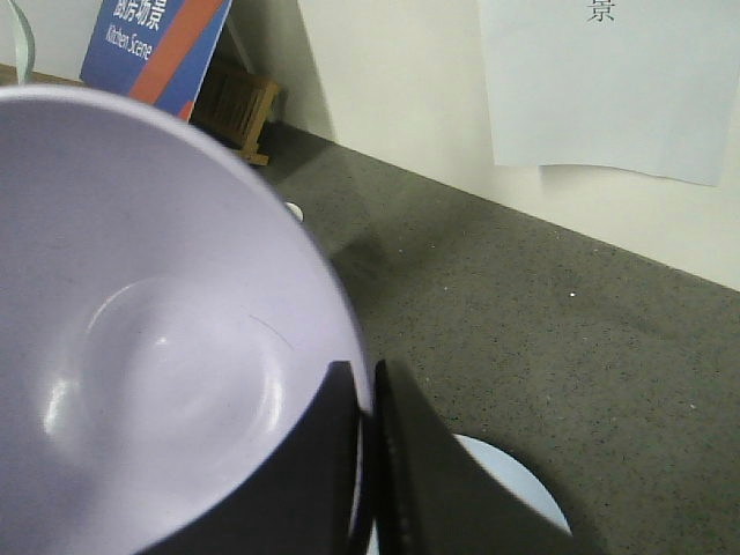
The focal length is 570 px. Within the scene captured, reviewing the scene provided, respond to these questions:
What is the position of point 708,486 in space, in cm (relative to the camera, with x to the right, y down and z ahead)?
(25.4, 17.6, 44.2)

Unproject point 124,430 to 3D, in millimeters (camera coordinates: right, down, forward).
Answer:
(-69, 48, 158)

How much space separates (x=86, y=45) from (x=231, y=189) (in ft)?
3.809

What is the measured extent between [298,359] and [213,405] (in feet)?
0.101

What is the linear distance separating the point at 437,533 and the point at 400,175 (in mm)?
827

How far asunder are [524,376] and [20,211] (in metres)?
0.493

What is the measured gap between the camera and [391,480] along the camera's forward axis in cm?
8.1

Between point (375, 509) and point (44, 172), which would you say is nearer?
point (375, 509)

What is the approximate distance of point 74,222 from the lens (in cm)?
14.1

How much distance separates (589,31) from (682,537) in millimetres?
408

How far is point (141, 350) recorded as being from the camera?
0.160 meters

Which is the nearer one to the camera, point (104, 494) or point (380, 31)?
point (104, 494)

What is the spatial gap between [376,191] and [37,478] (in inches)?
28.84

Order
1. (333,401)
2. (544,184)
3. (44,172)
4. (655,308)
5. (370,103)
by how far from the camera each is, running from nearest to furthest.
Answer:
1. (333,401)
2. (44,172)
3. (655,308)
4. (544,184)
5. (370,103)

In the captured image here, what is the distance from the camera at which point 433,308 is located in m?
0.649

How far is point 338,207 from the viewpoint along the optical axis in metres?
0.852

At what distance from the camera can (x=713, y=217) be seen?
0.555m

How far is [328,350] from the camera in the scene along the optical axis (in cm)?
13.8

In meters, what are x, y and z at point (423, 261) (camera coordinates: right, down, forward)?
(0.060, 0.006, 0.714)

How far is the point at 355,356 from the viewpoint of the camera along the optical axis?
0.116 metres

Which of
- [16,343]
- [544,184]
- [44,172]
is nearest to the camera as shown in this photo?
[44,172]

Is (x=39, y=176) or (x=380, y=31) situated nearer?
(x=39, y=176)

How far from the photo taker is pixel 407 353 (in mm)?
609
